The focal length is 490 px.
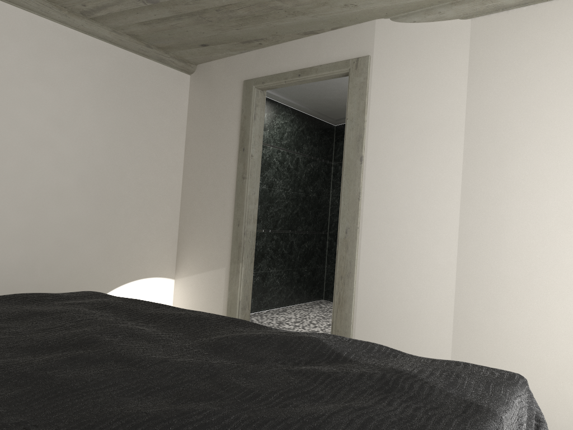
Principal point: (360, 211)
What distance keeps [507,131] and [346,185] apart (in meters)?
1.26

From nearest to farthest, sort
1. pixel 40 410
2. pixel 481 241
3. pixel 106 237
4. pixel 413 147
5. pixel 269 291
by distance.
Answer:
pixel 40 410 → pixel 481 241 → pixel 413 147 → pixel 106 237 → pixel 269 291

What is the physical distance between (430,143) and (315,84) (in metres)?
2.66

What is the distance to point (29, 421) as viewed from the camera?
95 centimetres

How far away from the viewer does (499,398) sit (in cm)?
130

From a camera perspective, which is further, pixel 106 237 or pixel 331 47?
pixel 106 237

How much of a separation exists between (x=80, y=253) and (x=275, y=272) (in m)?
2.78

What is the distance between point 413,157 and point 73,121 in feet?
9.49

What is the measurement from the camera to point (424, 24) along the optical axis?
11.6 feet

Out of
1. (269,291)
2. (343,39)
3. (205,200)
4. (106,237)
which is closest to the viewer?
(343,39)

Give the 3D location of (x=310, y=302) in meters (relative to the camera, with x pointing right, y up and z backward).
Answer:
(-0.75, -1.39, -7.49)

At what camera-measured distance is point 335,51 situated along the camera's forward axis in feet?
13.0

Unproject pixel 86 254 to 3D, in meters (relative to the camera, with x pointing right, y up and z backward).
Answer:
(-2.39, -0.38, -4.28)

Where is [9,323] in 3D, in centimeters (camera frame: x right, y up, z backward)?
(-124, -40, -173)

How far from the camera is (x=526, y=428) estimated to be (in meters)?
1.40

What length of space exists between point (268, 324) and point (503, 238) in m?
3.42

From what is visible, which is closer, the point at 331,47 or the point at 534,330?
the point at 534,330

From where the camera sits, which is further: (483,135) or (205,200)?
(205,200)

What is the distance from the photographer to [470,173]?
10.9ft

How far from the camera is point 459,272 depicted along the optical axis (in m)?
3.31

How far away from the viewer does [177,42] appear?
4.53 meters

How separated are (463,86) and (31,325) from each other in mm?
2804

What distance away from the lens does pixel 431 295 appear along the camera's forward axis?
3.40 meters
